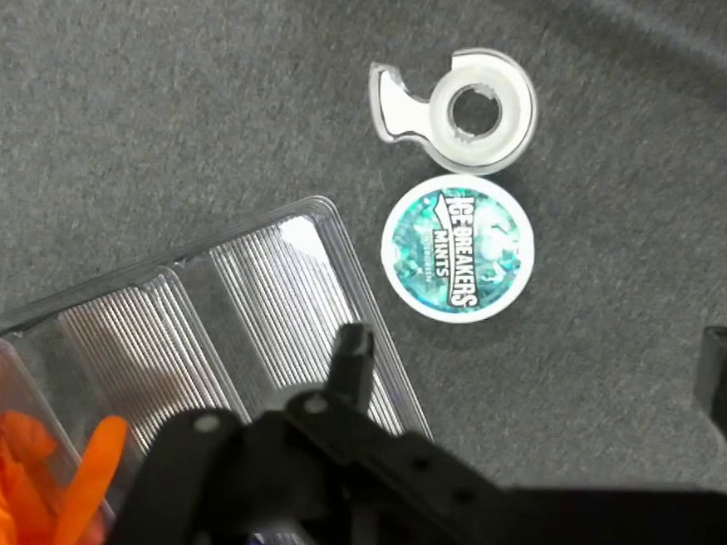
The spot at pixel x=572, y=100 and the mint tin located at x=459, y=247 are 0.090 m apart.
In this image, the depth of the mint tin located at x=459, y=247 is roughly 0.305 m.
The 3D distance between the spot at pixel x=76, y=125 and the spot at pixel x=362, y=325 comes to 0.268 m.
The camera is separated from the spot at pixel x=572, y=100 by 0.288 m.
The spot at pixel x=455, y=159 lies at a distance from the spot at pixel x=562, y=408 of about 0.155 m.
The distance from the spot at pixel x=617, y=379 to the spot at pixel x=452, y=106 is 0.175 m.
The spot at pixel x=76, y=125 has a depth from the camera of 0.350 m.
